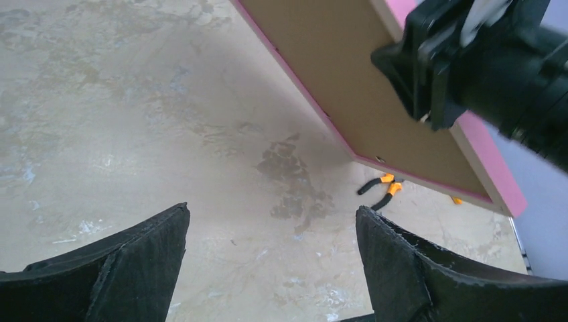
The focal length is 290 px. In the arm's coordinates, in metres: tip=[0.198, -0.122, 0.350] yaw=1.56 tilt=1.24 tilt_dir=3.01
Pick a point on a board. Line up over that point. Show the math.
Board: at (322, 35)
Where the gripper would land: (211, 255)
Offset right in the image ≈ 0.076 m
Offset up in the image ≈ 0.218 m
Image right, in the arm's axes = (cos(yaw), sin(yaw)) = (cos(1.56), sin(1.56)) = (0.011, 1.000)
Image up, in the arm's axes = (-sin(yaw), cos(yaw)) = (-1.000, 0.011)
Move = offset right × image right + offset up × image up = 0.076 × (0.011, 1.000) + 0.218 × (-1.000, 0.011) = (-0.217, 0.078) m
Target = tip + move = (0.198, -0.122) + (-0.217, 0.078) = (-0.019, -0.044) m
Distance to move = √((-0.217)² + 0.078²) = 0.231 m
Lined up before the move (within 0.02 m)? 0.231 ≥ 0.02, so no
